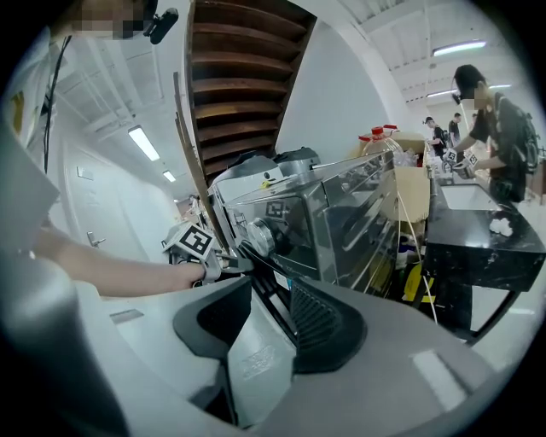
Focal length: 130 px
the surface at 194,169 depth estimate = 1.61 meters
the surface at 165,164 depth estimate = 2.81 meters
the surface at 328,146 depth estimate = 1.30 meters
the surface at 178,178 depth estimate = 3.91 meters
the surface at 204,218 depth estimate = 4.30 meters
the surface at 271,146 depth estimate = 1.97 meters
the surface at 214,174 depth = 1.80 meters
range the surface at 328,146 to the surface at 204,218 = 4.37 meters
